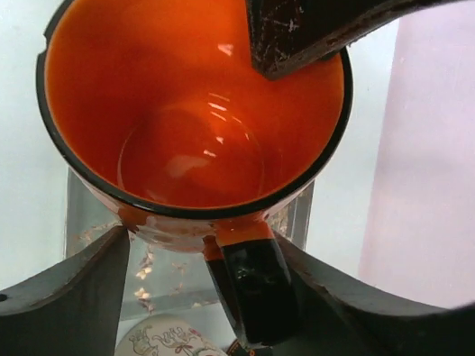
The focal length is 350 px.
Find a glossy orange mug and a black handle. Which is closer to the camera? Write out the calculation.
Glossy orange mug: at (195, 147), depth ≈ 16.7 cm
Black handle: at (251, 278), depth ≈ 9.1 cm
Depths: 9.1 < 16.7
Closer: black handle
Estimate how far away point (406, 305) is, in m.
0.069
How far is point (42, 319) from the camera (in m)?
0.063
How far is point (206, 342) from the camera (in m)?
0.332
